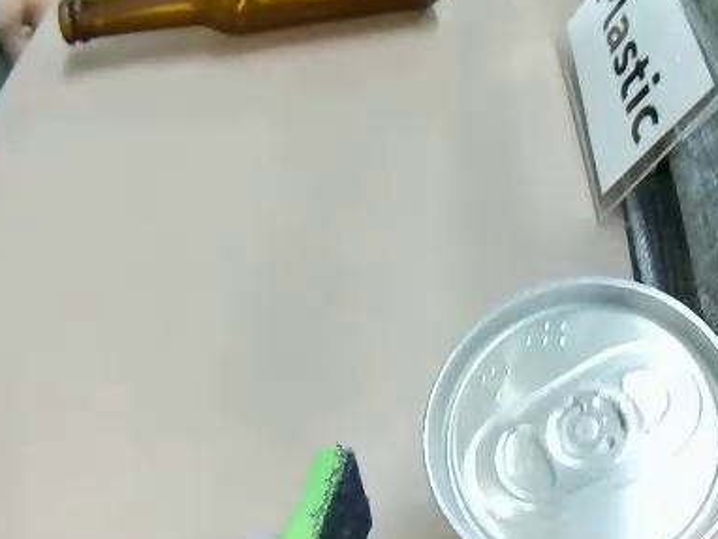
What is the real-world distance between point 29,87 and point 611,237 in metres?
0.296

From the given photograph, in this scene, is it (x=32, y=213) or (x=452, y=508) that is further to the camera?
(x=32, y=213)

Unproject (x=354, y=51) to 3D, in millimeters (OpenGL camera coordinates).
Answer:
(-4, 108, -326)

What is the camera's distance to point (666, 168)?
0.272 m

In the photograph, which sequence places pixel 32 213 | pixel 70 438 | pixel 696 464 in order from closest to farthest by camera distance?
1. pixel 696 464
2. pixel 70 438
3. pixel 32 213

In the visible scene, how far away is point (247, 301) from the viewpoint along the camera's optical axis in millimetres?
252

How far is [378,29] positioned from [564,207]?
0.139 metres

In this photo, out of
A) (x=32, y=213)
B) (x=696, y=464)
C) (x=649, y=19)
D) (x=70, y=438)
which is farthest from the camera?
(x=32, y=213)

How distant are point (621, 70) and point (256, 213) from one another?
0.542 feet

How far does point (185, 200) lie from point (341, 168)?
2.64 inches

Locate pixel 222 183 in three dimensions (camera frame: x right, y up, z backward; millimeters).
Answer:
(-58, 36, -283)

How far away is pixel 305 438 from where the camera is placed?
0.223 metres

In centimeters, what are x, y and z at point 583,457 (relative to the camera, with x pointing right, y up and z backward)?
(3.4, -2.9, -9.8)

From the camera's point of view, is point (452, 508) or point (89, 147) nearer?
point (452, 508)

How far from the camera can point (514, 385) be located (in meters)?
0.106

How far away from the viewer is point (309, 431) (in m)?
0.224

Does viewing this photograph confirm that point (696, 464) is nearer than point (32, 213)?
Yes

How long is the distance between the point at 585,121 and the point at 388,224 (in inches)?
4.37

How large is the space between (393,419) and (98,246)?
5.48 inches

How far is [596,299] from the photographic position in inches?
4.27

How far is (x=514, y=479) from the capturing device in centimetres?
9.9

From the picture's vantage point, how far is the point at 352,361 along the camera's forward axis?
23.8 centimetres

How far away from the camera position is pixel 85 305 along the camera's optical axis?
9.94 inches
